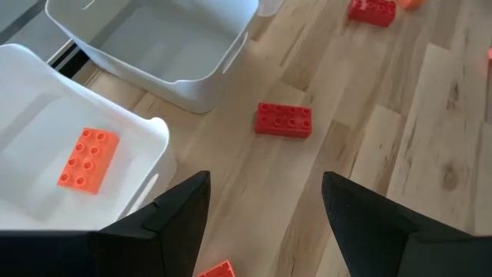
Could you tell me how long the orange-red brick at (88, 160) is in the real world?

around 6.2 cm

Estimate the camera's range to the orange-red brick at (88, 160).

around 24.5 cm

